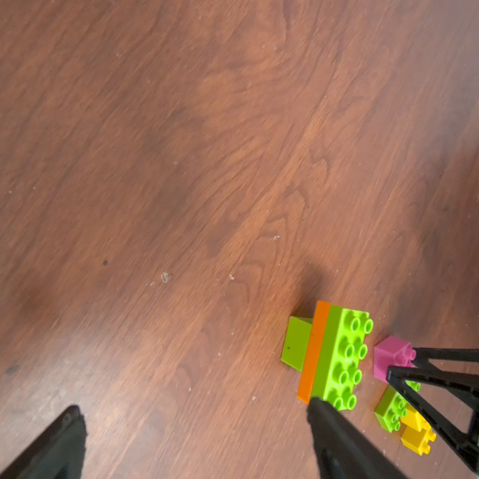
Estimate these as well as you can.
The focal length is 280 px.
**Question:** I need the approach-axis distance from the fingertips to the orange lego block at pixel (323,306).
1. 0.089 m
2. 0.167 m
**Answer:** 1

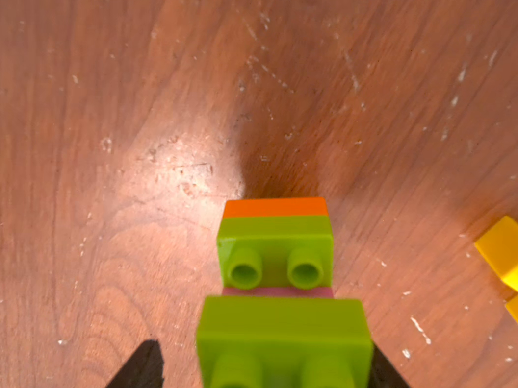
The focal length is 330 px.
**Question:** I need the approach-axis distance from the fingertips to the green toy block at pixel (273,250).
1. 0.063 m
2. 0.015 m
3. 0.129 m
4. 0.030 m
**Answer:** 2

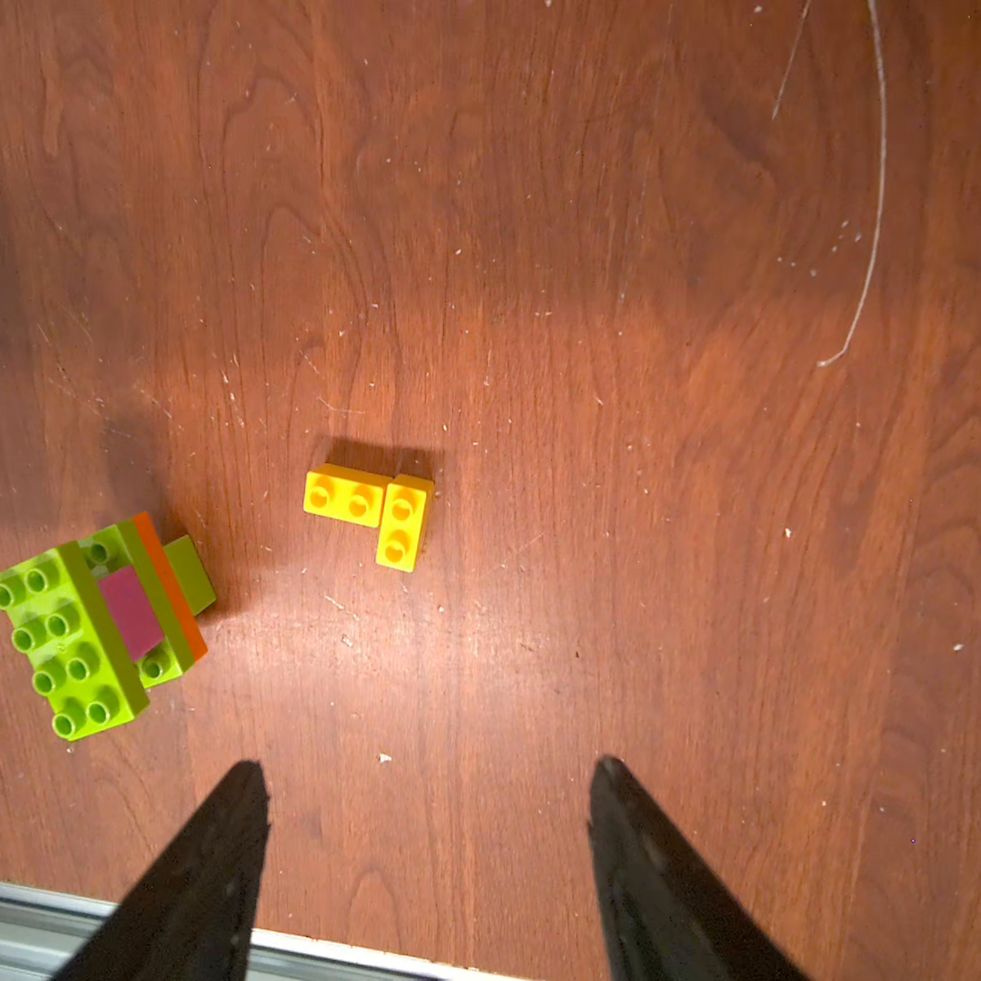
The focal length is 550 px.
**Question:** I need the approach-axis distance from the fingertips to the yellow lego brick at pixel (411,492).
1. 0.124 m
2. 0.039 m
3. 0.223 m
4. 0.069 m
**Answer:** 1

